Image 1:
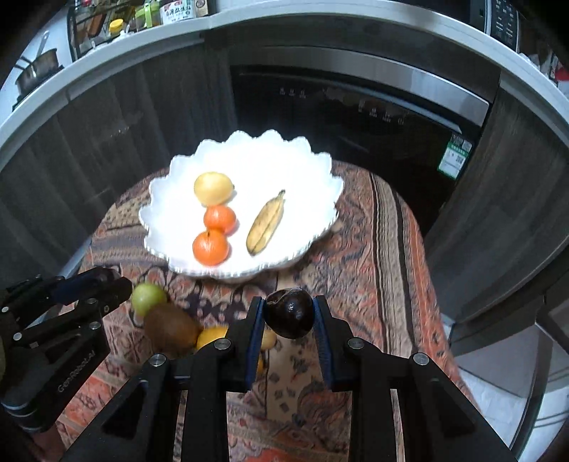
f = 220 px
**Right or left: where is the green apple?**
left

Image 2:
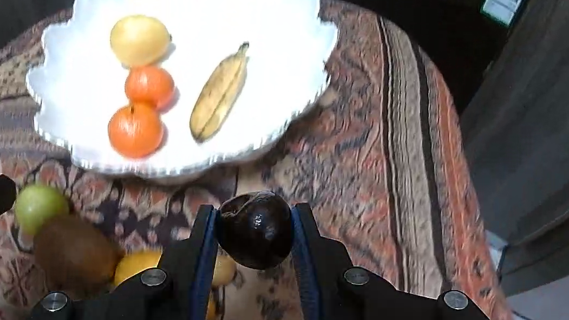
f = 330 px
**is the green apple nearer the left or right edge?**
left

